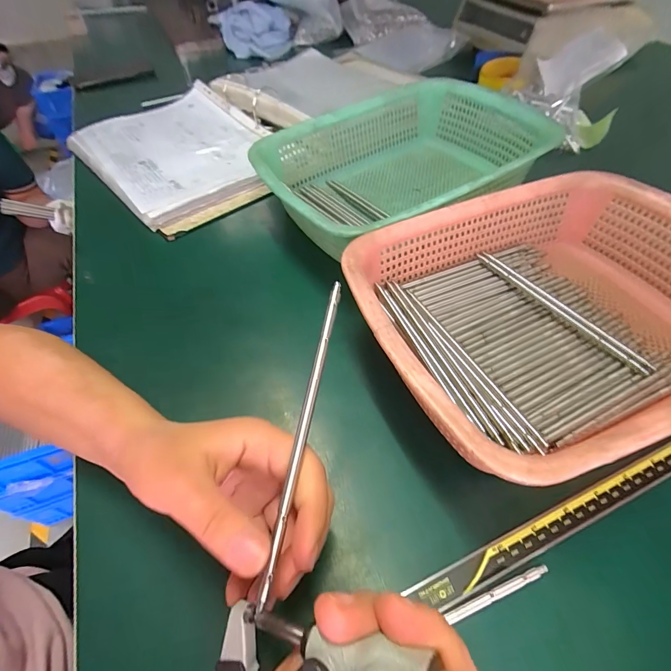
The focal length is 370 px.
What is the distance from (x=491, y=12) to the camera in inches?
29.38

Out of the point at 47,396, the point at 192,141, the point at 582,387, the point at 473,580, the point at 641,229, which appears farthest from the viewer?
the point at 192,141

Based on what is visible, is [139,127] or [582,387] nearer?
[582,387]

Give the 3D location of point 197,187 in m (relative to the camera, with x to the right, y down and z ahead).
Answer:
(-0.175, -0.187, 0.467)

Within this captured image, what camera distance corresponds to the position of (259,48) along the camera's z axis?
0.828m

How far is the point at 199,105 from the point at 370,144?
307mm

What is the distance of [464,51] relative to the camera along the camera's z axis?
75.6 cm

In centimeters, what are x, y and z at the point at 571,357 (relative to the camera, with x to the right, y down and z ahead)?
(18.6, 1.7, 29.1)

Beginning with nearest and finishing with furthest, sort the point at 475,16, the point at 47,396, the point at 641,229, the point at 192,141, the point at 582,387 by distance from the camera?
1. the point at 47,396
2. the point at 582,387
3. the point at 641,229
4. the point at 192,141
5. the point at 475,16

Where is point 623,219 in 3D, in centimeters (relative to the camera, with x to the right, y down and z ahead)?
(26.9, -10.8, 34.5)

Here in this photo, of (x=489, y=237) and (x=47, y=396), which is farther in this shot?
(x=489, y=237)

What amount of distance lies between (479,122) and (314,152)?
20.9 cm

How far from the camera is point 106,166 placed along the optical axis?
18.89 inches

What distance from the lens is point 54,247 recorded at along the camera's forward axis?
97.2 cm

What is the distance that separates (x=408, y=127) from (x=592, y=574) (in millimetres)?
514

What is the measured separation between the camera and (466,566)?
216 mm

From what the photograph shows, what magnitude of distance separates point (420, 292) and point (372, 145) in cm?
27.7

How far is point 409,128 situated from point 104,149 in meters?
0.425

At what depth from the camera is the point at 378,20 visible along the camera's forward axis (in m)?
0.801

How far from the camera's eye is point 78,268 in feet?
1.268

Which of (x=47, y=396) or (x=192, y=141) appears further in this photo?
(x=192, y=141)

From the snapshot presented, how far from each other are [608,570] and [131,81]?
99.4cm

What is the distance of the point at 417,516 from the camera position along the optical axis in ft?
0.808
